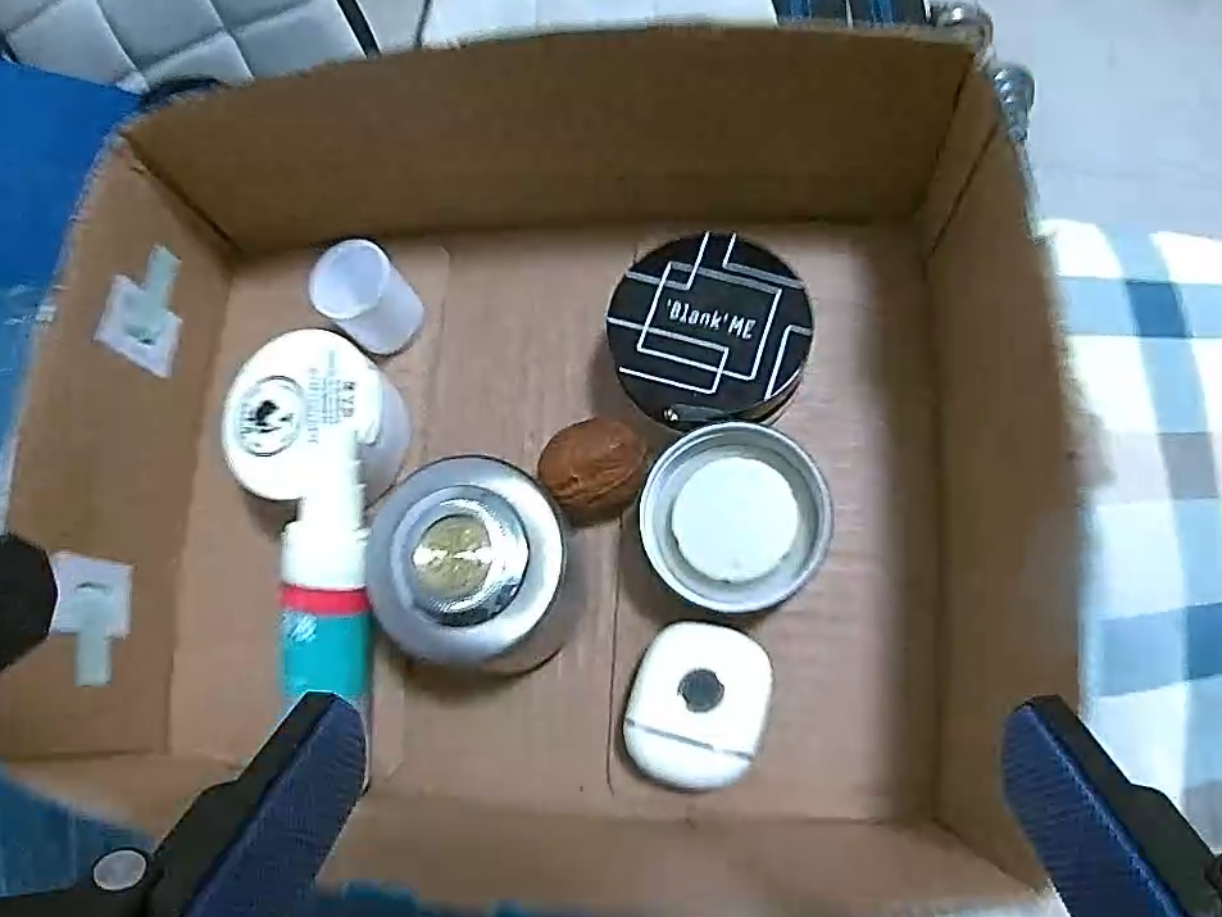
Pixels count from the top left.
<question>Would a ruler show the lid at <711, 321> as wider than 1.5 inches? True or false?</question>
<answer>true</answer>
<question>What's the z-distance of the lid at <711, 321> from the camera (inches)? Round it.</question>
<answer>11</answer>
